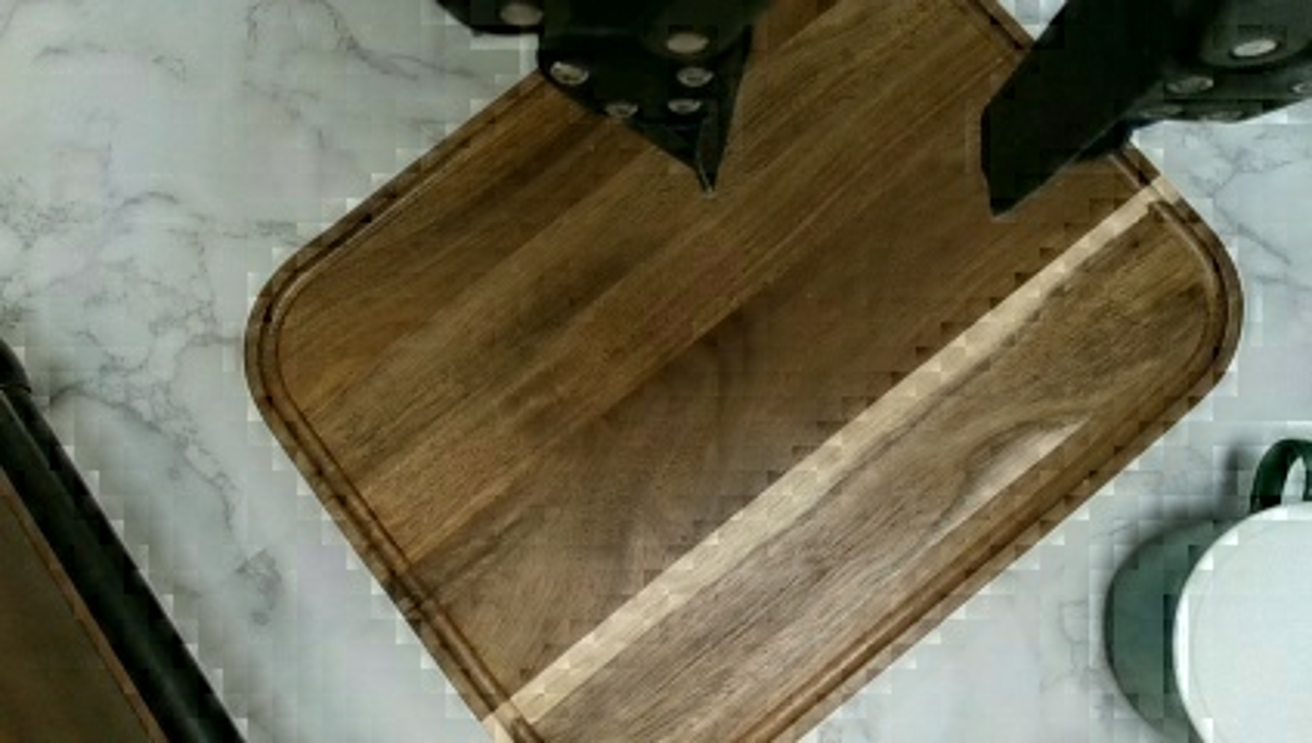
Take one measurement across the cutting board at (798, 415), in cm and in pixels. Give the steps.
Real size: about 31.1 cm
Edges: (543, 81), (949, 612)
Size in pixels = sqrt((949 - 543)^2 + (612 - 81)^2) = 668 px
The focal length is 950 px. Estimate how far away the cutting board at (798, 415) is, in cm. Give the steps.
Distance = focal length * real size / size in pixels = 950 * 31.1 / 668 = 44.2 cm
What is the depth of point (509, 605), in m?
0.419
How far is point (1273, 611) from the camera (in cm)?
35.5
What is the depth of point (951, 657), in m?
0.420
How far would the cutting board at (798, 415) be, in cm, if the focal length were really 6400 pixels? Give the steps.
Distance = focal length * real size / size in pixels = 6400 * 31.1 / 668 = 298.0 cm
